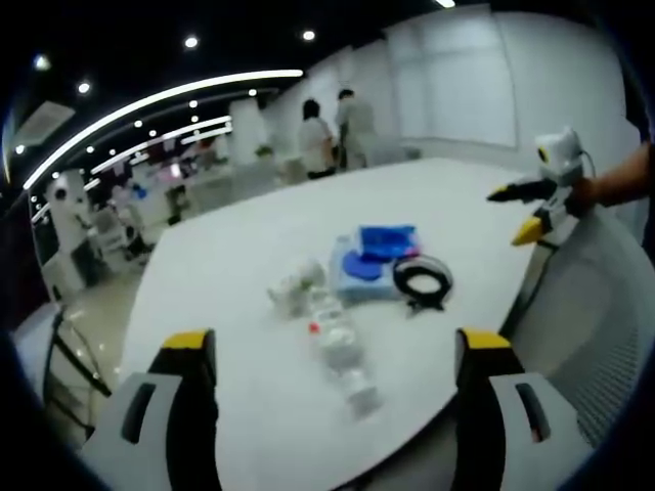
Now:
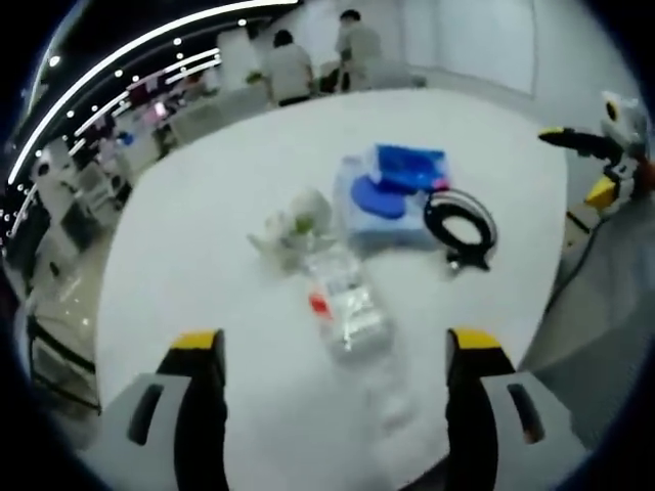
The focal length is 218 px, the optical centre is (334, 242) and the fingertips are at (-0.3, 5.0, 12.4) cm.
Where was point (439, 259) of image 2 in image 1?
[403, 305]
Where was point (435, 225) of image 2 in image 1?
[401, 282]
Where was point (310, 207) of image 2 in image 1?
[311, 273]
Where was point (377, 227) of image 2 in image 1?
[358, 287]
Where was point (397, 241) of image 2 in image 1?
[372, 296]
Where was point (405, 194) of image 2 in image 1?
[382, 262]
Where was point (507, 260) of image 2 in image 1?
[462, 301]
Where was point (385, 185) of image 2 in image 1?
[366, 257]
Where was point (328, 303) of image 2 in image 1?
[319, 326]
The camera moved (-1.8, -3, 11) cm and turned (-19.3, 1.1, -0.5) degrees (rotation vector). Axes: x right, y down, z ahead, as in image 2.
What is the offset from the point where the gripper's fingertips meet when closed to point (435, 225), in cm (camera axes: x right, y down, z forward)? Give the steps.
In image 1: (401, 282)
Lens distortion: too large to triangulate
Depth ≈ 24.2 cm
Right of the camera ≈ 12.1 cm
Down from the camera ≈ -2.1 cm
Offset = (right, down, depth) − fingertips = (12.1, -2.1, 24.2) − (-0.3, 5.0, 12.4) = (12.4, -7.1, 11.8) cm
Between the fingers? no
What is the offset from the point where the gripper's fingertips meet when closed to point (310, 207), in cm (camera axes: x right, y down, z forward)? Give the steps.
In image 1: (311, 273)
Lens distortion: small
With the camera's turn undone = (311, 273) rotated by (19.3, -1.1, 0.5) degrees = (307, 199)
Shift in y = 199 − 207 = -8 px, too small to triangulate
Depth ≈ 23.2 cm
Right of the camera = (x − centre x) × depth / focal length = (310 − 334) × 23.2 / 218 = -2.6 cm
Down from the camera = (y − centre y) × depth / focal length = (207 − 242) × 23.2 / 218 = -3.7 cm
Offset = (right, down, depth) − fingertips = (-2.6, -3.7, 23.2) − (-0.3, 5.0, 12.4) = (-2.3, -8.7, 10.8) cm
Between the fingers? no
